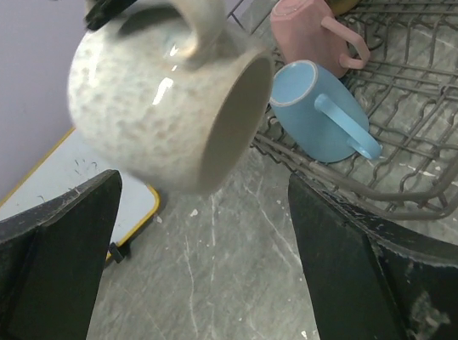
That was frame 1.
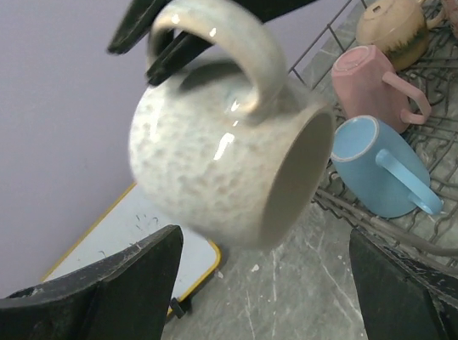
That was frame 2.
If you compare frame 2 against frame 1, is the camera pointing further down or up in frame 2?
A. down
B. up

B

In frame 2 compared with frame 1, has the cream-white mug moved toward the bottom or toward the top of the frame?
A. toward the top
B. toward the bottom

B

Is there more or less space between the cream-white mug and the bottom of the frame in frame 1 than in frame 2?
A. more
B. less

A

